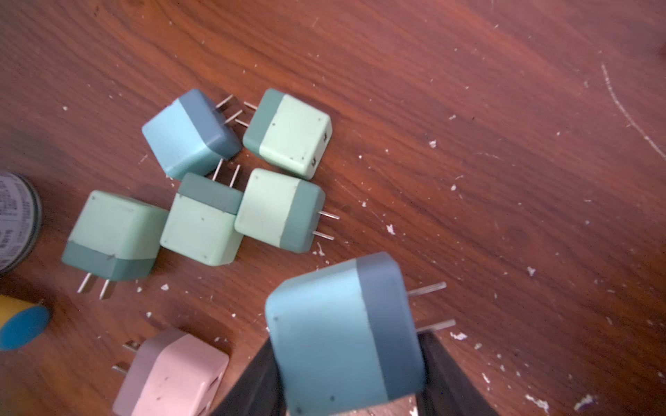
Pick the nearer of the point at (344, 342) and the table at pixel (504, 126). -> The point at (344, 342).
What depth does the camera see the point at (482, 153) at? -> 0.183 m.
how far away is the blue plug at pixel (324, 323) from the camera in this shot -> 0.082 m.
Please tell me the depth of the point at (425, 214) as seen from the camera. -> 0.176 m.
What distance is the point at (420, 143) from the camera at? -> 0.187 m.
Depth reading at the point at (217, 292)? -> 0.171 m.
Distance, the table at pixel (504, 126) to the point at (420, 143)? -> 0.068 m.
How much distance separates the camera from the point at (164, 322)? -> 0.168 m.
